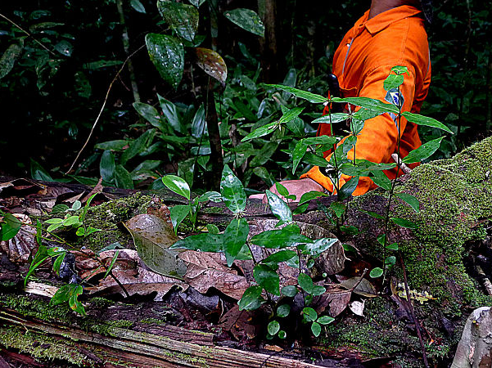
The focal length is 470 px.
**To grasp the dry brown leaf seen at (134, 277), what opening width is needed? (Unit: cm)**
7.7 cm

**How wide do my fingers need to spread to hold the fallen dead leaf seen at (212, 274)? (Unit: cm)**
7.8 cm

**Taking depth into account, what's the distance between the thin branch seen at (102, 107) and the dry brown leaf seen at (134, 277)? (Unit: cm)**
65.1 cm

